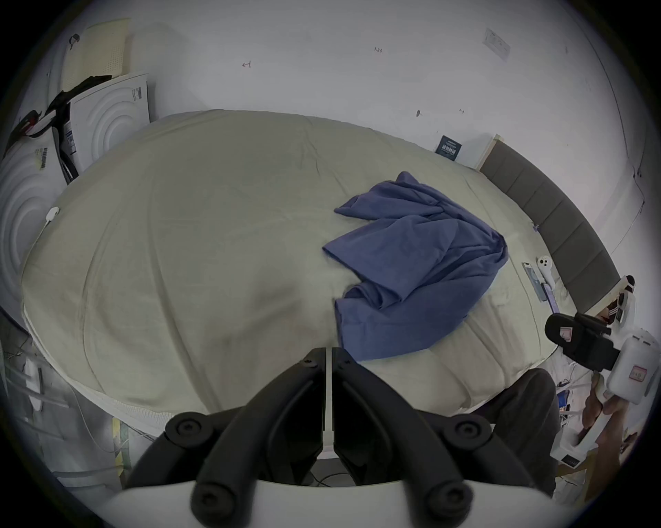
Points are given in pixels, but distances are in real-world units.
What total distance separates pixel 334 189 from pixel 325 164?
0.11m

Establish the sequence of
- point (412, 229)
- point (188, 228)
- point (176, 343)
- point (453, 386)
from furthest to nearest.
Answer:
point (412, 229) > point (188, 228) > point (453, 386) > point (176, 343)

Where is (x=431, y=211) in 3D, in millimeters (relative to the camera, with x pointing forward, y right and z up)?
(326, 188, 99)

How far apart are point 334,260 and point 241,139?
457 mm

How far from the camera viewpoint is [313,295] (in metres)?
0.21

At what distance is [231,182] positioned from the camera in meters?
0.30

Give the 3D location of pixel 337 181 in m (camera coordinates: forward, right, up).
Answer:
(0.374, 0.013, 0.170)

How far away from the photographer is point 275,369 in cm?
15.9

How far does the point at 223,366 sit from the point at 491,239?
51.1cm

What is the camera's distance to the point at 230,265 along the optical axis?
0.686 ft

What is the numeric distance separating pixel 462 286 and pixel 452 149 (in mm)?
1286

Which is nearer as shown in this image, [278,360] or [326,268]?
[278,360]

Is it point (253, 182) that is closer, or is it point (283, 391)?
point (283, 391)

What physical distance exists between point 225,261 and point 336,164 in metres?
0.35

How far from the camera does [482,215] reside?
0.51 metres

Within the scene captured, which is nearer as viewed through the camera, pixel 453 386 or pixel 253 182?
pixel 453 386

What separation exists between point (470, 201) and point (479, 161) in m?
0.92

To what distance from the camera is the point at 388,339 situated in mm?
202

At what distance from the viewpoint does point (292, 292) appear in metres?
0.21

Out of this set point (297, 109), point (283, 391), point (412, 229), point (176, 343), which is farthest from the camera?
point (297, 109)

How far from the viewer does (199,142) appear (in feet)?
1.29

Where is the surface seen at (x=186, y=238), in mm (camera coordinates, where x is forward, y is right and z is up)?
(214, -193, 36)

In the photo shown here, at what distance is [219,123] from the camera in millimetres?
515
